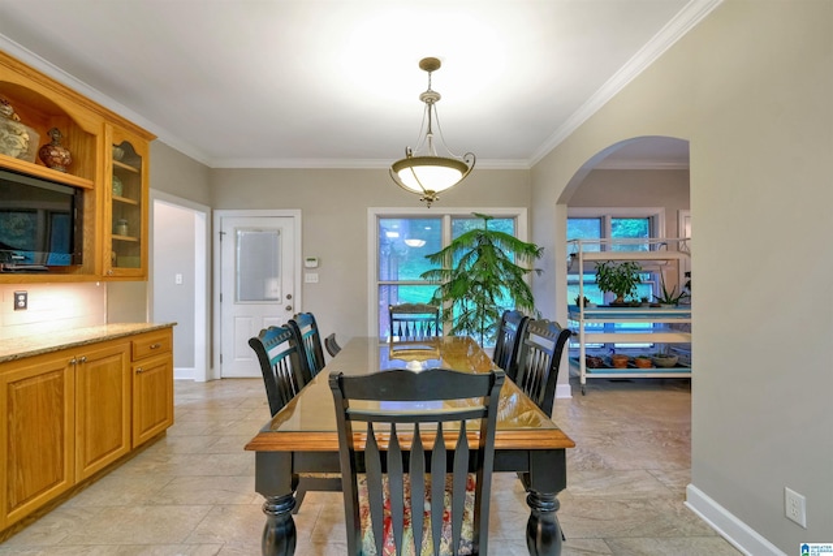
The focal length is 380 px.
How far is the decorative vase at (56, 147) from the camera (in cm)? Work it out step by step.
Opposite edges: (55, 127), (55, 170)
Actual size ≈ 27.3 cm
Size in pixels = 170 − 127 = 43 px
Distance = focal length × actual size / size in pixels = 380 × 27.3 / 43 = 241.3 cm
